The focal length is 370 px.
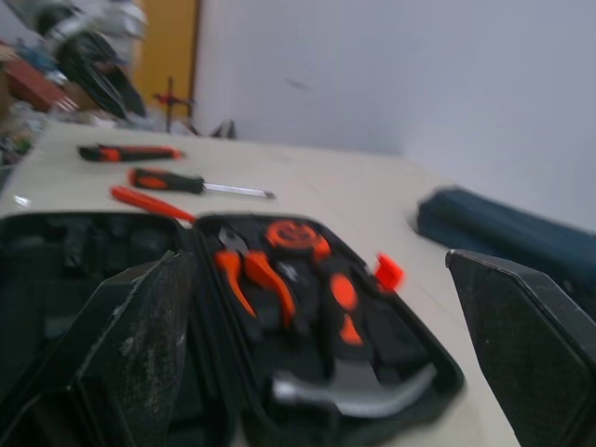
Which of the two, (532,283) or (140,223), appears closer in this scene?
(532,283)

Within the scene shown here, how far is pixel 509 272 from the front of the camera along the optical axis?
74mm

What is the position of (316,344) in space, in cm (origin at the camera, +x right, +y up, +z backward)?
(1.1, -7.7, -23.4)

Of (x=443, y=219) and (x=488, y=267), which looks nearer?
(x=488, y=267)

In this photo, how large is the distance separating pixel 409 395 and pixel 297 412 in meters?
0.07

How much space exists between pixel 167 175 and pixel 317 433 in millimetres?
355

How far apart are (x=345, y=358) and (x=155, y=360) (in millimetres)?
165

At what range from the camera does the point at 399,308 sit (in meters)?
0.27

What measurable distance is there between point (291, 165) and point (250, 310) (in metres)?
0.44

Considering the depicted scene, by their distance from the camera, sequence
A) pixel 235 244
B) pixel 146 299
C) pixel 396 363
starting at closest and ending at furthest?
pixel 146 299
pixel 396 363
pixel 235 244

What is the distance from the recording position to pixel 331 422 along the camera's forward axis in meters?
0.18

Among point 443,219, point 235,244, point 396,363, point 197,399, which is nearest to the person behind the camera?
point 197,399

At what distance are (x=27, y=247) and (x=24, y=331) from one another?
0.10m

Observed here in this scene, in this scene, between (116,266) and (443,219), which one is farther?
(443,219)

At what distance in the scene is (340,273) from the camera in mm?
291

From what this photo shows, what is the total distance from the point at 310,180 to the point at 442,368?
1.353 feet

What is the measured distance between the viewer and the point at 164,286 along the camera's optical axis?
0.253 feet

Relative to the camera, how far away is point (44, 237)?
28.9cm

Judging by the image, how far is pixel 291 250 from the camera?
0.32 m

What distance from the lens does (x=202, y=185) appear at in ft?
1.51

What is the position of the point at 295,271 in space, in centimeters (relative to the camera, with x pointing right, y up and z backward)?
(-0.3, -3.8, -29.6)

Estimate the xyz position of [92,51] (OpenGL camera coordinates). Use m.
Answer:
(-0.223, 0.186, -0.391)

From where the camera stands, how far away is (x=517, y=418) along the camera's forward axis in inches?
2.74
